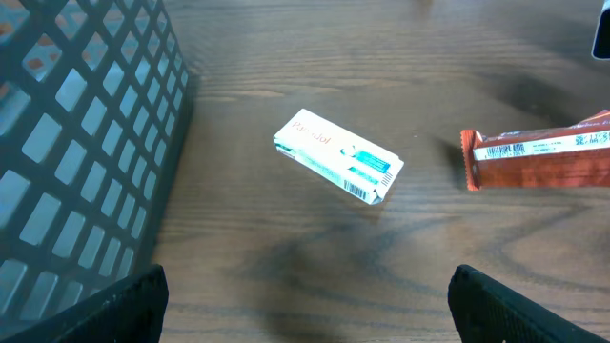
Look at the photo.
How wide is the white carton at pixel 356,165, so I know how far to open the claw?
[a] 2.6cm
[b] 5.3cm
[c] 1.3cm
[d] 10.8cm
b

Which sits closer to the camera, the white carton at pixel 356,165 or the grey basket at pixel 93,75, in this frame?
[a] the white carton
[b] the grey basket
b

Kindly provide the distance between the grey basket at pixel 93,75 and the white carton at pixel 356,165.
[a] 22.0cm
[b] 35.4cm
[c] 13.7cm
a

